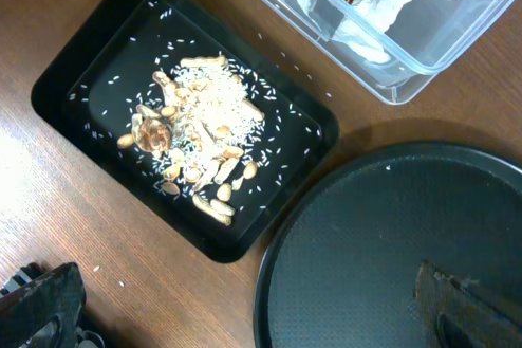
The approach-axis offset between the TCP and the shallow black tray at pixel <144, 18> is 13 in.
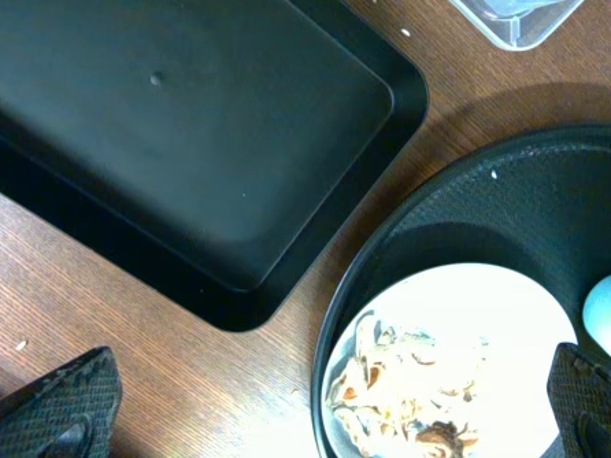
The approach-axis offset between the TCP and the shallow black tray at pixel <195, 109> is 8 in.
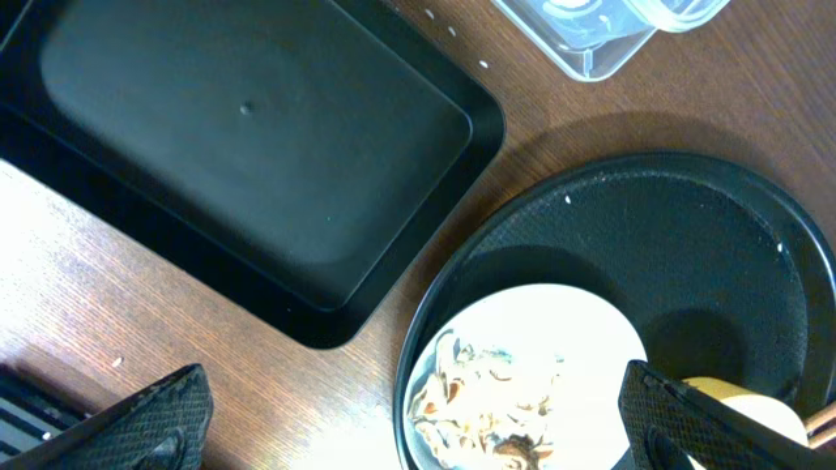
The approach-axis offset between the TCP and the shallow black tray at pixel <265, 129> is 8 in.
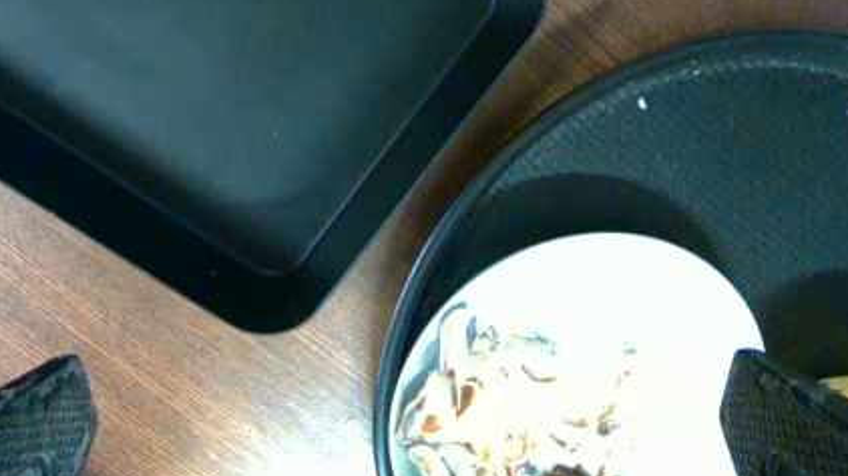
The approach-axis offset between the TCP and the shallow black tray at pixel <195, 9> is 8 in.
